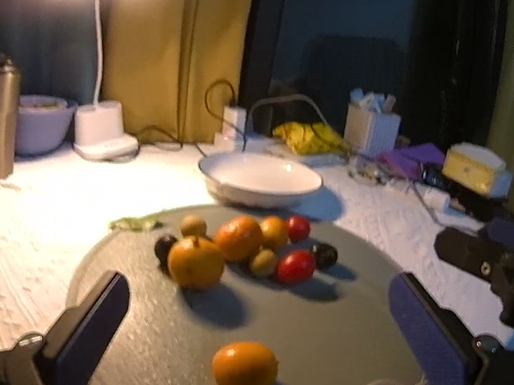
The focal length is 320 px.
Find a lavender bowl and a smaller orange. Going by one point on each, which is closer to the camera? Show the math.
Lavender bowl: at (46, 118), depth ≈ 39.3 cm
Smaller orange: at (274, 227), depth ≈ 29.9 cm
Depths: 29.9 < 39.3
Answer: smaller orange
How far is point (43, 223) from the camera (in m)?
0.274
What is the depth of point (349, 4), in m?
0.728
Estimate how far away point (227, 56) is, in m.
0.557
